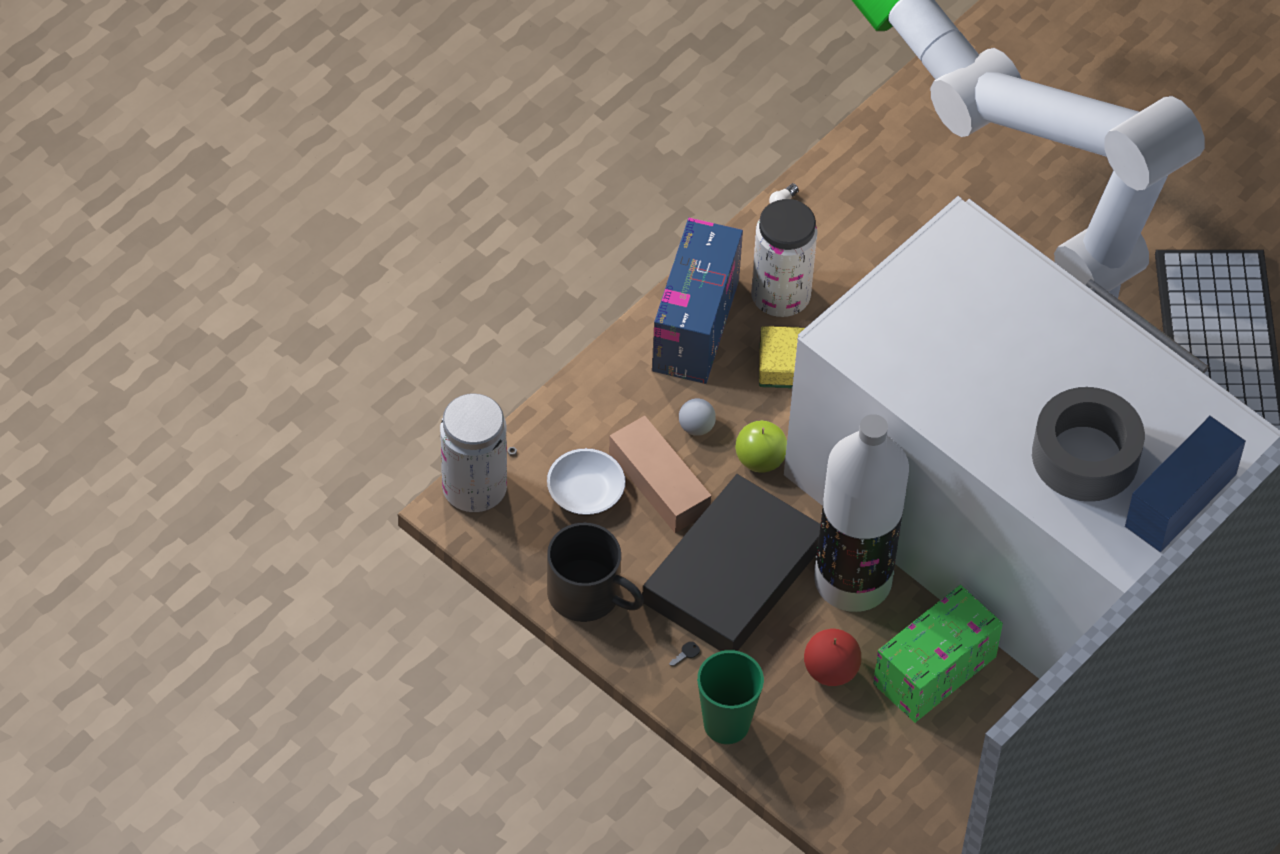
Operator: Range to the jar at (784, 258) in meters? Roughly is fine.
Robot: 4.5 meters
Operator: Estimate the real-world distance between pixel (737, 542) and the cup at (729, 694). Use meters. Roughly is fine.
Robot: 0.2 meters
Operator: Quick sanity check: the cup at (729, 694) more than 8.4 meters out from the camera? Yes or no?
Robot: no
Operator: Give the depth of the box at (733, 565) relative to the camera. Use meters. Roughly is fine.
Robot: 4.4 meters
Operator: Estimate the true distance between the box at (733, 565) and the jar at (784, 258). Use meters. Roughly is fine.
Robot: 0.4 meters
